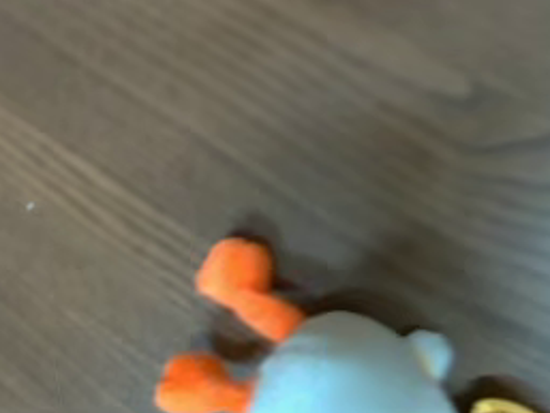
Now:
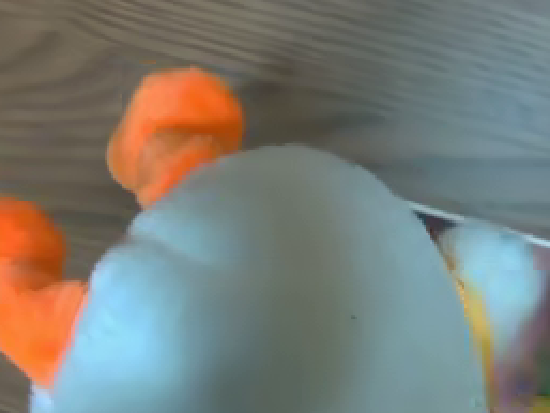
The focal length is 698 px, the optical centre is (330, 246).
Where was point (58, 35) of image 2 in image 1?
out of view
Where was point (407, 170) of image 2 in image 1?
out of view
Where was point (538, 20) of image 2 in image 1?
out of view
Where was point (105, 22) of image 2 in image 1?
out of view
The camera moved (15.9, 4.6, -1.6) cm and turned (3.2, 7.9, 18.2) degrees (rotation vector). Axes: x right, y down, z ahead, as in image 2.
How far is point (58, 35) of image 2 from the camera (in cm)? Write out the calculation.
Same point in image 1: out of view, so can't triangulate
Depth ≈ 30.7 cm
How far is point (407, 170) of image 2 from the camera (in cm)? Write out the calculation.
Same point in image 1: out of view, so can't triangulate
Depth ≈ 30.4 cm
